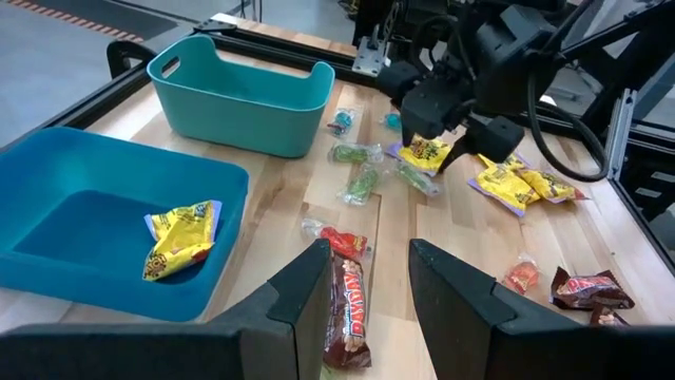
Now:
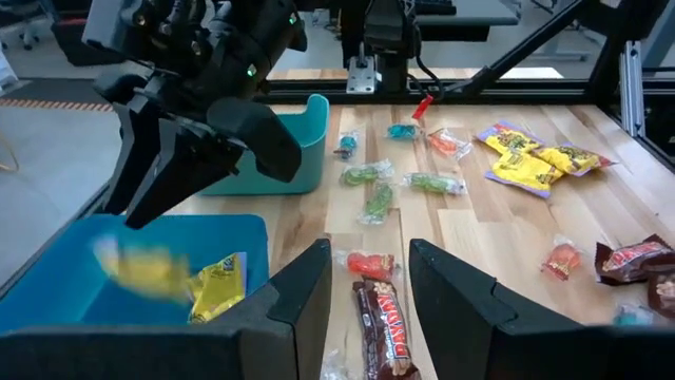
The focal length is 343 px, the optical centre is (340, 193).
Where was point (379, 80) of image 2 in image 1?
[386, 66]
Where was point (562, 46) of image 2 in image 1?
[559, 82]
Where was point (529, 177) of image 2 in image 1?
[509, 194]
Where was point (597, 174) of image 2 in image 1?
[569, 205]
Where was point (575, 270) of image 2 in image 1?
[532, 288]
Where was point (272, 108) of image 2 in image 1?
[274, 66]
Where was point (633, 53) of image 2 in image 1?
[628, 101]
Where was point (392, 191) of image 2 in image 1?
[378, 177]
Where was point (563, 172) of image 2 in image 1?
[540, 196]
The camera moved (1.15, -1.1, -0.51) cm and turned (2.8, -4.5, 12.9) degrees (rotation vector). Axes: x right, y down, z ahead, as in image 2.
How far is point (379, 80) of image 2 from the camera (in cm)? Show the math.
Same point in image 1: (386, 66)
Lens distortion: small
Without the rotation = (386, 66) rotated by (-2.8, 4.5, -12.9) degrees = (385, 73)
Parallax in y = 73 - 80 = -7 px, too small to triangulate
Depth ≈ 63.7 cm
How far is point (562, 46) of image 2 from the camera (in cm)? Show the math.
Same point in image 1: (559, 82)
Lens distortion: small
Without the rotation = (559, 82) rotated by (-2.8, 4.5, -12.9) degrees = (564, 45)
Parallax in x = 564 - 562 = 2 px, too small to triangulate
Depth ≈ 327.8 cm
